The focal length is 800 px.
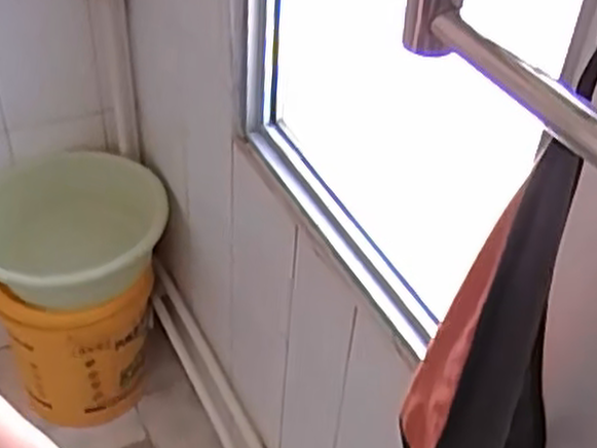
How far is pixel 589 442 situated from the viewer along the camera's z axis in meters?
0.638

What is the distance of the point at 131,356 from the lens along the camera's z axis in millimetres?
1607

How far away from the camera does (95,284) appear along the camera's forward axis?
1.397m

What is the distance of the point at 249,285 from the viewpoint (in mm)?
1506

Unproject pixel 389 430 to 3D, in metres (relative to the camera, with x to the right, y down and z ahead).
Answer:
(0.114, 0.259, 1.004)

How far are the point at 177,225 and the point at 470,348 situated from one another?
1.114 metres

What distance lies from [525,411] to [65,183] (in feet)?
3.558

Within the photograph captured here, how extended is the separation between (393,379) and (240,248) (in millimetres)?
598

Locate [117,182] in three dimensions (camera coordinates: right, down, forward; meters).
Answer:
(-0.335, -0.075, 1.481)

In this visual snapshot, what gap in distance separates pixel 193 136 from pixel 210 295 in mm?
325

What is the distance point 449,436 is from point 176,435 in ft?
4.462

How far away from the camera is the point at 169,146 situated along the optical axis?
1.471m

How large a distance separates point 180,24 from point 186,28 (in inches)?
0.47

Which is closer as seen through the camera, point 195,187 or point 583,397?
point 583,397

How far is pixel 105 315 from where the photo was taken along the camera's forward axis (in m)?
1.481

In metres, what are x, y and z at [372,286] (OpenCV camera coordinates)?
(0.081, 0.069, 0.886)

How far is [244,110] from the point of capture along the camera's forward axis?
107.6 centimetres

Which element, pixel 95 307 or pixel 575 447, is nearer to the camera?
pixel 575 447

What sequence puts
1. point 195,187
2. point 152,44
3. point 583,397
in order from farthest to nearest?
point 195,187
point 152,44
point 583,397

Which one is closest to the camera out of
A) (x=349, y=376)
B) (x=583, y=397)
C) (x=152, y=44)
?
(x=583, y=397)

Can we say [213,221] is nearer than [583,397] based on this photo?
No

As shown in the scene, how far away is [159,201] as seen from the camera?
57.63 inches

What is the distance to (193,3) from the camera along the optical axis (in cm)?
122.1
